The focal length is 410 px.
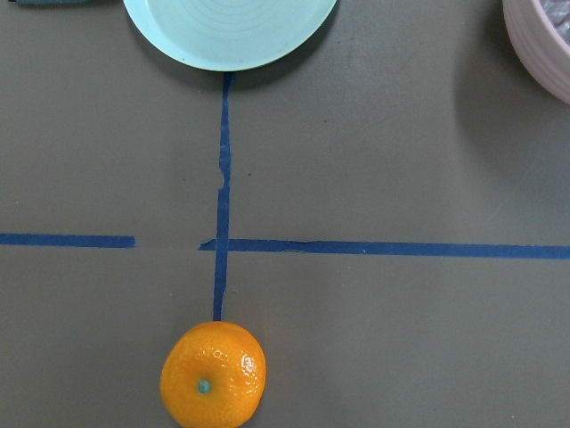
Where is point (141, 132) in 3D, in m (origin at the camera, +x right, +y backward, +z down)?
(-0.121, -0.345, -0.067)

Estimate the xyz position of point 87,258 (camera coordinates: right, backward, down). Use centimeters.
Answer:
(-16.5, -34.2, 3.8)

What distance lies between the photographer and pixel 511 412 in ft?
1.01

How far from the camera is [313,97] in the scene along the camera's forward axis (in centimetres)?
33.6

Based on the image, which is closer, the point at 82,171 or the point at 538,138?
the point at 538,138

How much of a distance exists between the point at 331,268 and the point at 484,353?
0.13m

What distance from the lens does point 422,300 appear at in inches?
12.54

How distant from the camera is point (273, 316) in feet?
1.07

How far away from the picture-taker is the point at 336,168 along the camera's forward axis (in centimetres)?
33.0

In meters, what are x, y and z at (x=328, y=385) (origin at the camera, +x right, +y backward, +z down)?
(0.033, -0.319, 0.134)

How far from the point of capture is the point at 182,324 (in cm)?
33.1

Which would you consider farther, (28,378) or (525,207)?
(28,378)

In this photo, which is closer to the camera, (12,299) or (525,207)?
(525,207)

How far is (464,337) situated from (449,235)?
78 mm

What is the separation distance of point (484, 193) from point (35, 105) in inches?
14.98

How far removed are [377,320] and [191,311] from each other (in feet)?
0.48

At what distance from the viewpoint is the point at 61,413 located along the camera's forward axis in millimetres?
335

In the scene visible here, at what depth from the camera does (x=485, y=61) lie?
0.33m

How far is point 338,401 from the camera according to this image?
0.32 metres

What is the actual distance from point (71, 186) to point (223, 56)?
0.550 ft

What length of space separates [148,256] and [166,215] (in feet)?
0.12
